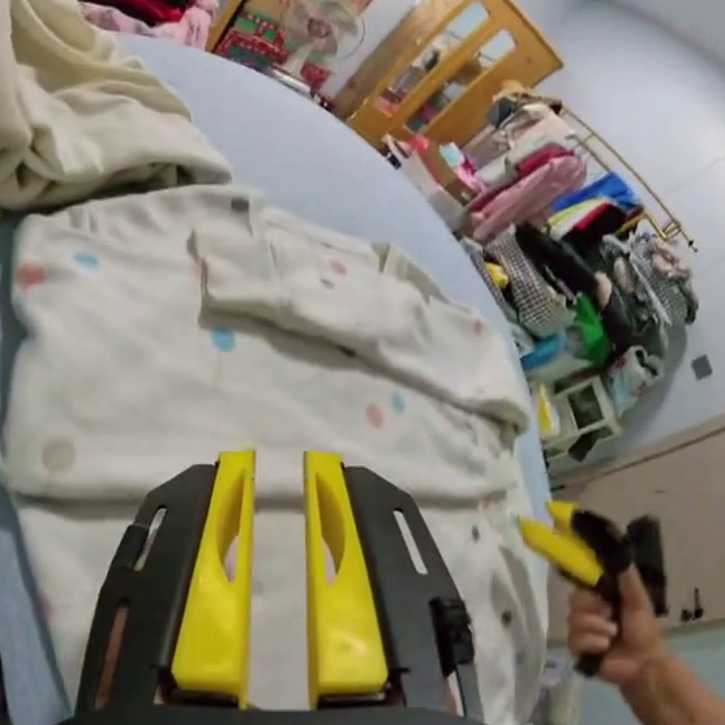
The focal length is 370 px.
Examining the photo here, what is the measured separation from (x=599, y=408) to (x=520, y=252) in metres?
0.884

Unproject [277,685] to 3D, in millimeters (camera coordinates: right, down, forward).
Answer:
(-44, 195, 163)

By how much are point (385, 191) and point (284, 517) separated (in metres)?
0.651

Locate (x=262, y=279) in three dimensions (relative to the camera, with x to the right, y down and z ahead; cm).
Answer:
(-8.2, -7.3, 31.1)

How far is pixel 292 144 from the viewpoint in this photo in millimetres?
562

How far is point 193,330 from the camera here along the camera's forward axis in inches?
9.62

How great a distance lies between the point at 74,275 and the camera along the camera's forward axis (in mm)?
192

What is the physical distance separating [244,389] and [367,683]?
0.224 meters

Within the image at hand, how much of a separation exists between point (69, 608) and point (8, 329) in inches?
7.07

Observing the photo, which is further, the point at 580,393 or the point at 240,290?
the point at 580,393

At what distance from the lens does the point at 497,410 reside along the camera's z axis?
48.8 cm

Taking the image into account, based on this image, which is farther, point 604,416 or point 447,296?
point 604,416

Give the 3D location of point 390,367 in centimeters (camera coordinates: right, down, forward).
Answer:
(2.9, 0.4, 38.3)

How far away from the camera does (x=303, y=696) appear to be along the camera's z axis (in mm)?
168

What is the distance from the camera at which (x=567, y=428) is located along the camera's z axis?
1824mm

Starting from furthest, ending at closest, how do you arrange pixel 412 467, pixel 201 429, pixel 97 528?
pixel 412 467 → pixel 201 429 → pixel 97 528

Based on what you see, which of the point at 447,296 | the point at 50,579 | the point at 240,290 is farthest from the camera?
the point at 447,296

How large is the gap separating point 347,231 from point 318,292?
170 mm

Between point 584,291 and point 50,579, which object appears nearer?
point 50,579

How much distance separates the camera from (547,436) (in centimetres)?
176.9

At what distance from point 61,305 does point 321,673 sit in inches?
9.09

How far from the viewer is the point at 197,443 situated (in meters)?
0.206

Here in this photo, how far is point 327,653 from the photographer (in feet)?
0.177
